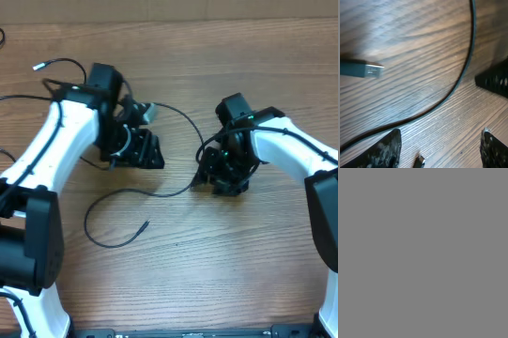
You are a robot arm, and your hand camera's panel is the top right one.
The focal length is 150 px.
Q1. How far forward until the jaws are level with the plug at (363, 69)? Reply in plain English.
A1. To be level with the plug at (363, 69), the gripper must still advance 5.3cm.

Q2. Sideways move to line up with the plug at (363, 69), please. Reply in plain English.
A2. In the left-right direction, the plug at (363, 69) is displaced from the claw by 6.8cm to the left.

